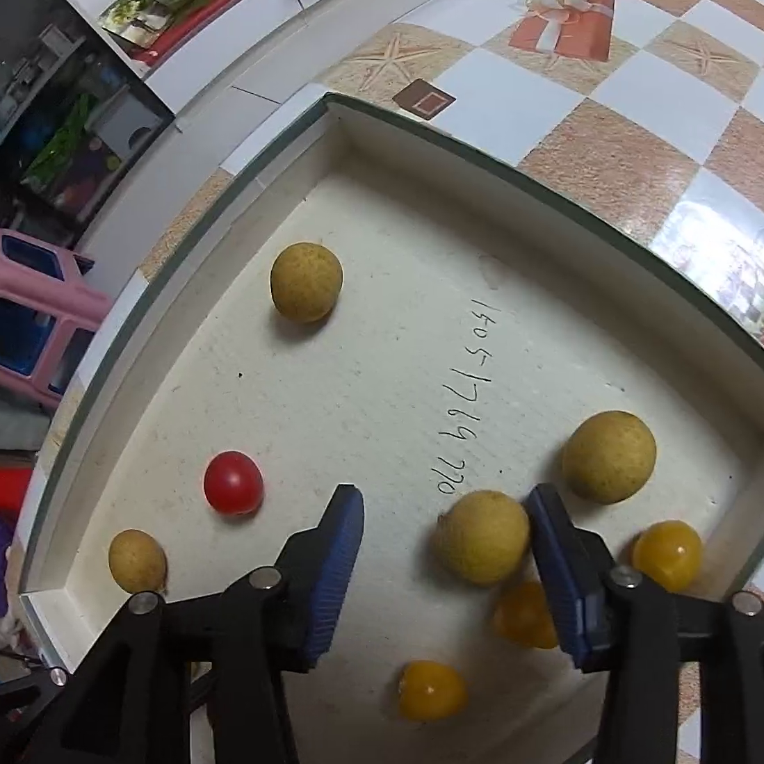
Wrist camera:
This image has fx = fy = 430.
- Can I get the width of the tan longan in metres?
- ~0.026 m.
